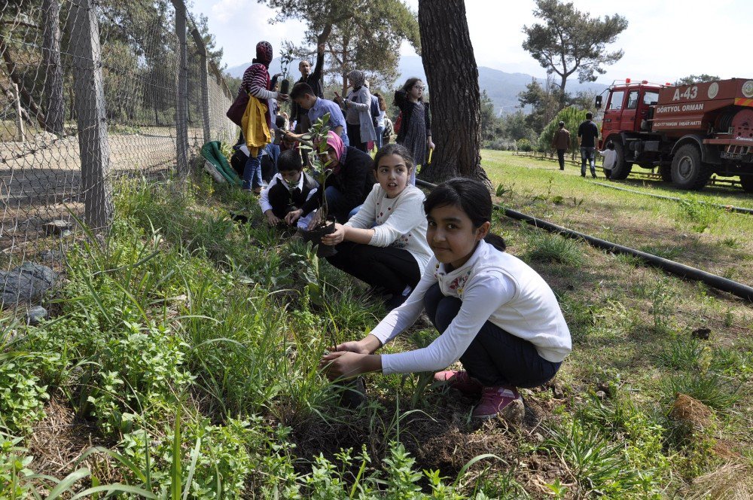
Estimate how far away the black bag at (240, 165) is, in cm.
671.5
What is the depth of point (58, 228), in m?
3.189
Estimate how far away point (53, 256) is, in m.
2.516
